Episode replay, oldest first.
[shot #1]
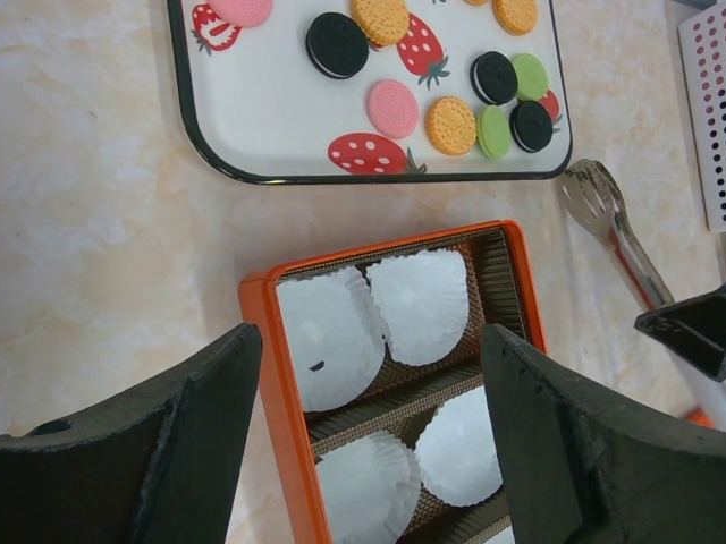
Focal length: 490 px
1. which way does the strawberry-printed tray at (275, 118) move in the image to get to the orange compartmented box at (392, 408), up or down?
down
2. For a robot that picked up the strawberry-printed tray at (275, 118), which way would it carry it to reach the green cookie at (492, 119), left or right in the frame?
right
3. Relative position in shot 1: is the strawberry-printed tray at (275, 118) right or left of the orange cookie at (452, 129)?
left
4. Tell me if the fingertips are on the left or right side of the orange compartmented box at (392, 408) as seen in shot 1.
left
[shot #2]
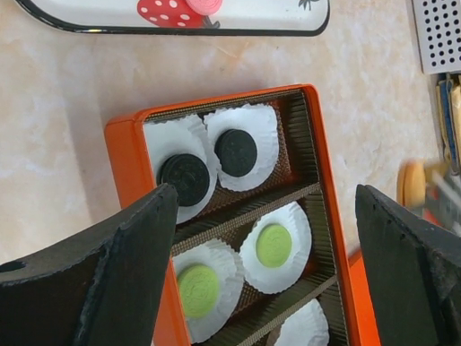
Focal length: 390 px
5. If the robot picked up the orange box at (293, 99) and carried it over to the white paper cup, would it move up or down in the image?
down
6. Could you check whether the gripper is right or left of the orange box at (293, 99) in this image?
left
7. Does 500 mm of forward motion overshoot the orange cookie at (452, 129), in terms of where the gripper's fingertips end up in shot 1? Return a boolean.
true
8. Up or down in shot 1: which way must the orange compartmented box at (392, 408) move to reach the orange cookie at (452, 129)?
up
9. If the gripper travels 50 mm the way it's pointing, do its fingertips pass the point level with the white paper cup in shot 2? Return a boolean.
false
